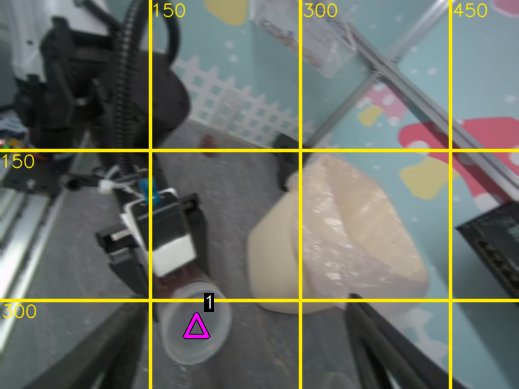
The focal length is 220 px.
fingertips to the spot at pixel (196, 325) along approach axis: 4.5 cm
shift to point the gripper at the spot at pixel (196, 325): Left by 4.0 cm, down by 7.7 cm
